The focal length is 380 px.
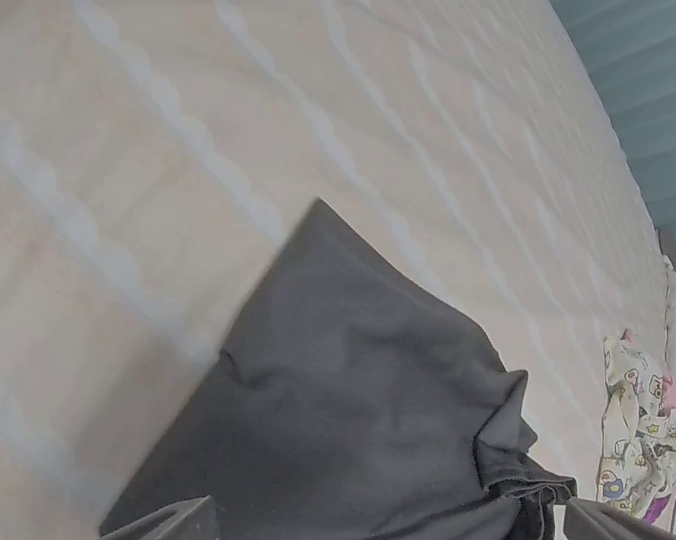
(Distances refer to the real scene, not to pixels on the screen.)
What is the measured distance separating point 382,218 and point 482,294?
0.408 feet

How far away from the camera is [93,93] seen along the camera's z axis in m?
0.17

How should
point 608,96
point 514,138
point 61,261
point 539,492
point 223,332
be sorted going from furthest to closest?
point 608,96 > point 514,138 > point 539,492 > point 223,332 > point 61,261

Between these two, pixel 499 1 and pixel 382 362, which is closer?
pixel 382 362

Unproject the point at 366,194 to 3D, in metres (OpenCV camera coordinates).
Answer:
(0.019, -0.052, 0.260)

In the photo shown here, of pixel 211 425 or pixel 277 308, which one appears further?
pixel 277 308

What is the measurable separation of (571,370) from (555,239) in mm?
173

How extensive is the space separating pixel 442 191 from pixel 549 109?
415mm

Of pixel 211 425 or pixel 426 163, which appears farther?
pixel 426 163

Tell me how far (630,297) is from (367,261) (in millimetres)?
767

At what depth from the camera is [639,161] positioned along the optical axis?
1273 millimetres

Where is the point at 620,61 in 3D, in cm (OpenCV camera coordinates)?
(100.0, -81.8, 109.7)

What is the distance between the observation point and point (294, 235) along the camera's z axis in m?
0.22

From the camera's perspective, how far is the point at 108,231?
0.530 ft

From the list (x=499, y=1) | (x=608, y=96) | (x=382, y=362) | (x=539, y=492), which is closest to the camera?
(x=382, y=362)

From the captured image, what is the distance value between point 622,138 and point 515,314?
145.6 centimetres

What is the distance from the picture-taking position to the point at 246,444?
0.15 metres

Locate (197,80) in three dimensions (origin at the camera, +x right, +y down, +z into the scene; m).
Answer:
(-0.080, -0.108, 0.203)

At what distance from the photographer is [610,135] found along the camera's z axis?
0.92 meters

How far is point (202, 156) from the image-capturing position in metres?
0.20

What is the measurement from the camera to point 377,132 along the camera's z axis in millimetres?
281

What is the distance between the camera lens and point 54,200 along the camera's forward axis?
15.0 cm

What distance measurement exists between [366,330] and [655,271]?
1250mm
